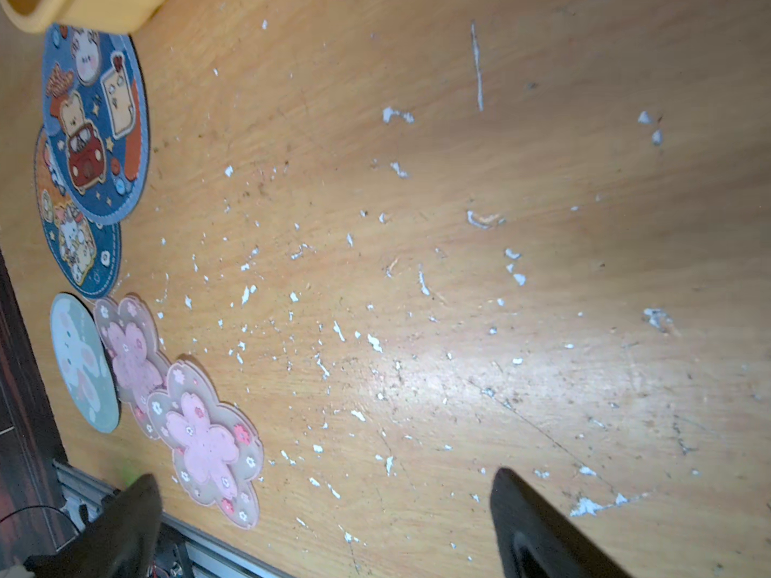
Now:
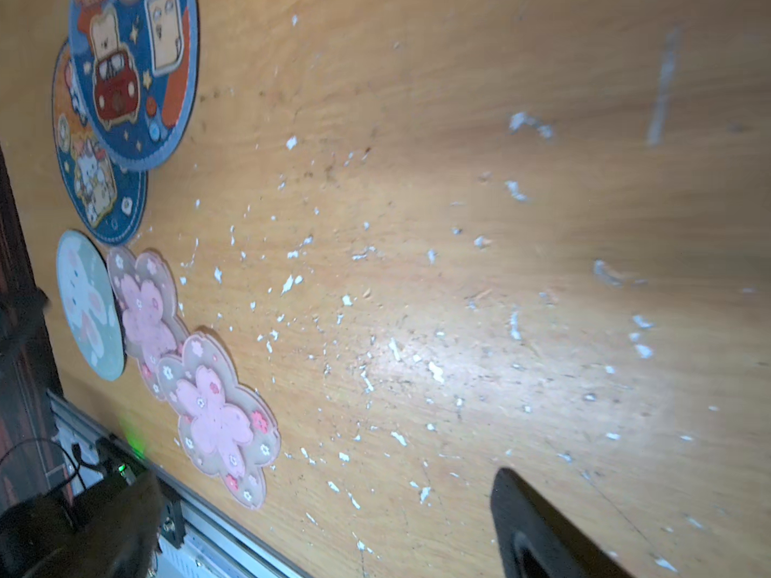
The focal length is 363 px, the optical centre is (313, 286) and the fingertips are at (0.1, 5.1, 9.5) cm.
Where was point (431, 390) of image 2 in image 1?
[374, 361]
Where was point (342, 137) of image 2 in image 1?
[266, 157]
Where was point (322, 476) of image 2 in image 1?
[303, 474]
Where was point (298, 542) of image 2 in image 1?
[295, 552]
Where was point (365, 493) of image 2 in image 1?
[341, 480]
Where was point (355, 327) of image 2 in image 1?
[304, 320]
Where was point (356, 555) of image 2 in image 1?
[345, 549]
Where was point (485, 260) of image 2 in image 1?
[390, 232]
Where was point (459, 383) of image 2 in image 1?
[393, 347]
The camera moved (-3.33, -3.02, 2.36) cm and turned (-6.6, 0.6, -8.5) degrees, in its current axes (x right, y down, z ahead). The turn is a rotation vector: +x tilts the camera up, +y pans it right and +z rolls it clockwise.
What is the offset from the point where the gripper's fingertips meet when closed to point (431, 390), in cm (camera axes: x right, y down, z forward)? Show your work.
In image 1: (374, 361)
Lens distortion: small
Corrected for the turn = (374, 361) rotated by (6.6, -0.6, 8.5) degrees = (361, 326)
Shift in x = 361 − 431 = -70 px
Pixels from centre = 361 − 313 = 48 px
Depth = (focal length × move right − pixels from centre × move ahead) ÷ shift = (363 × (-3.33) − 48 × 2.36) ÷ (-70) = (-1208.79 − 113.28) ÷ (-70) = -1322.07 ÷ (-70) = 18.9 cm
Right of the camera ≈ 6.1 cm
Down from the camera ≈ 5.1 cm
Offset = (right, down, depth) − fingertips = (6.1, 5.1, 18.9) − (0.1, 5.1, 9.5) = (6.0, 0.0, 9.4) cm
Between the fingers? no
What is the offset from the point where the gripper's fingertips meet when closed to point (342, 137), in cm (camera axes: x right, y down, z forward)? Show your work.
In image 1: (266, 157)
Lens distortion: small
Corrected for the turn = (266, 157) rotated by (6.6, -0.6, 8.5) degrees = (283, 101)
Shift in x = 283 − 342 = -59 px
Pixels from centre = 283 − 313 = -30 px
Depth = (focal length × move right − pixels from centre × move ahead) ÷ shift = (363 × (-3.33) − (-30) × 2.36) ÷ (-59) = (-1208.79 − (-70.8)) ÷ (-59) = -1137.99 ÷ (-59) = 19.3 cm
Right of the camera ≈ 1.5 cm
Down from the camera ≈ -7.4 cm
Offset = (right, down, depth) − fingertips = (1.5, -7.4, 19.3) − (0.1, 5.1, 9.5) = (1.4, -12.5, 9.8) cm
Between the fingers? no
